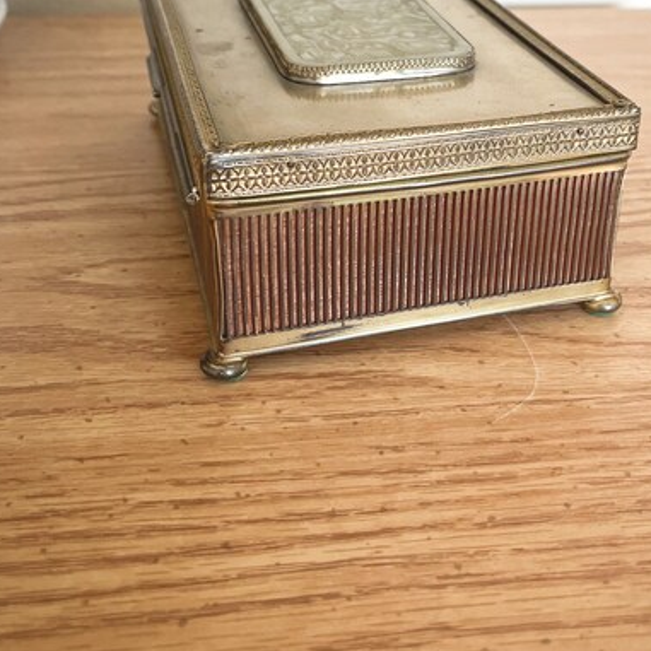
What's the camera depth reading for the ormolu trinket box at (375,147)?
about 35.8cm
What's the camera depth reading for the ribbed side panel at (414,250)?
about 37.2cm
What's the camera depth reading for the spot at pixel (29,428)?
about 34.7cm
